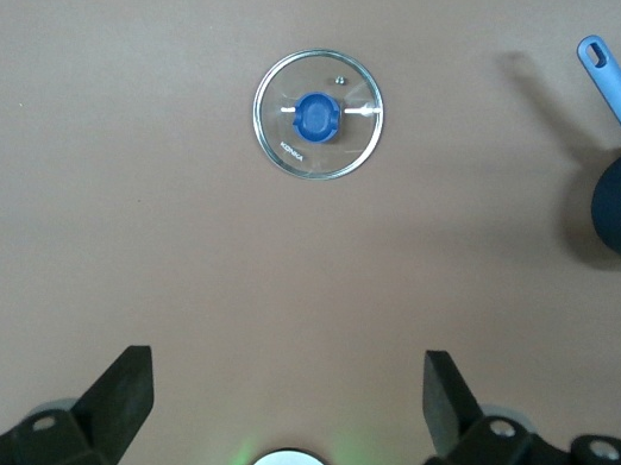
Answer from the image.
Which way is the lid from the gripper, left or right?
For the lid, it's right.
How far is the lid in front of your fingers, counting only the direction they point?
The lid is 0.406 meters ahead.
